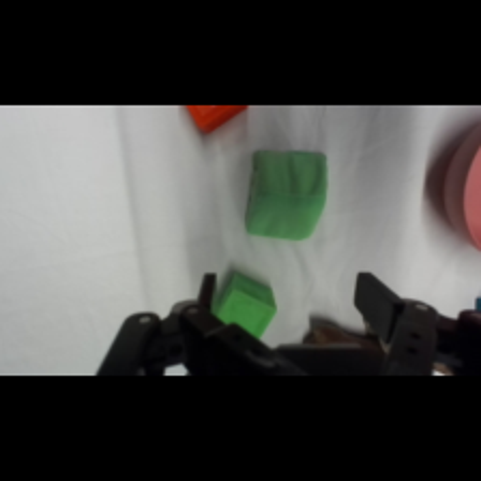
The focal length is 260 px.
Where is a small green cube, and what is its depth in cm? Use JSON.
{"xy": [288, 190], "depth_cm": 26.8}
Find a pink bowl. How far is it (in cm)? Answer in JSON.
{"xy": [462, 179], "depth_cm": 24.7}
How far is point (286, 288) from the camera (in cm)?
33.6
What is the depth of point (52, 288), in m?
0.34
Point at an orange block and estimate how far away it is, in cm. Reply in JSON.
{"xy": [207, 119], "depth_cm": 24.2}
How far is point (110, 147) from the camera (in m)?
0.30
